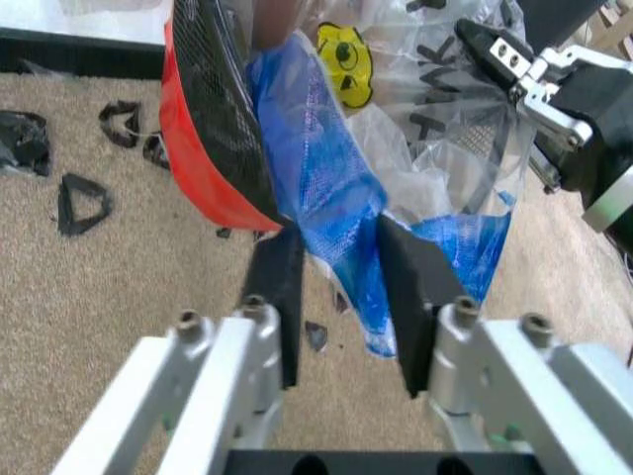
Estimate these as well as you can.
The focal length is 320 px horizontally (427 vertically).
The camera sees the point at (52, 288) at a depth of 372 millimetres.
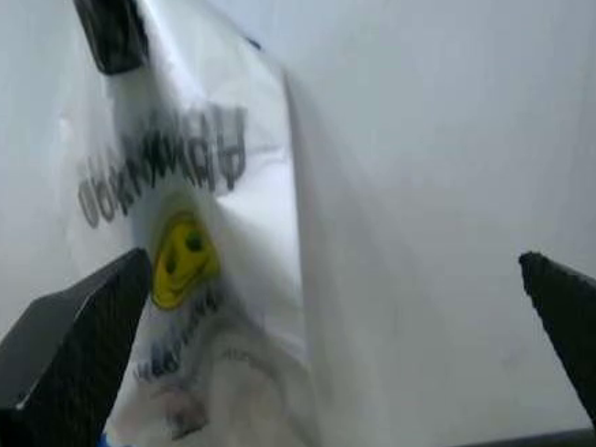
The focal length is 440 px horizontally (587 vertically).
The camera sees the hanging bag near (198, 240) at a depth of 466 millimetres.
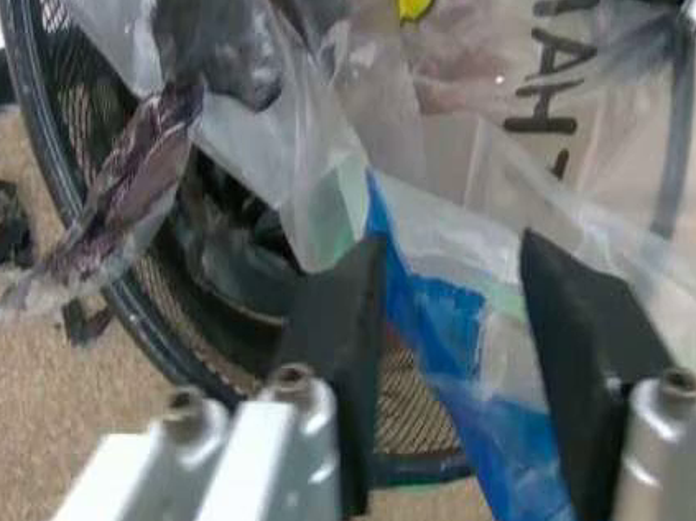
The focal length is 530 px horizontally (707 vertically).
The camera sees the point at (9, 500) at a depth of 430 millimetres.
